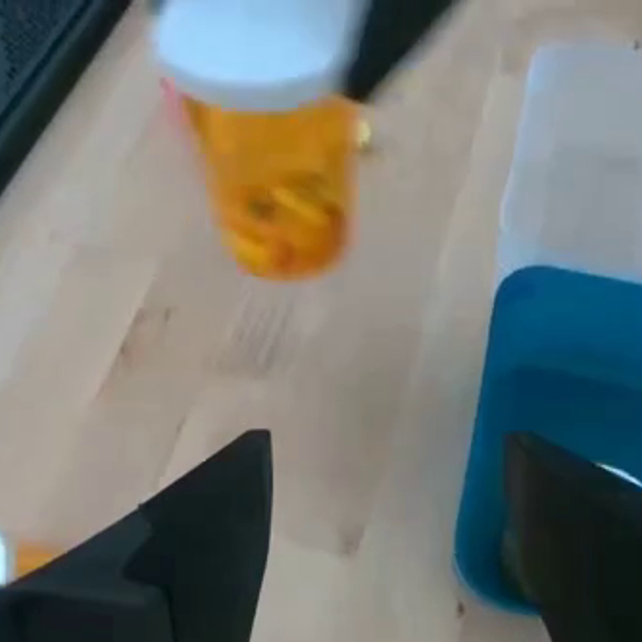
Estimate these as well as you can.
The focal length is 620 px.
So if I just push forward from here, do I pass within 3 cm of the white cap near column 254, row 54? Yes or no? Answer: no
how far is the white cap near column 254, row 54 in front of gripper along the direction its pointing
(Unit: centimetres) Tell me briefly. Answer: Around 3.2 cm to go.
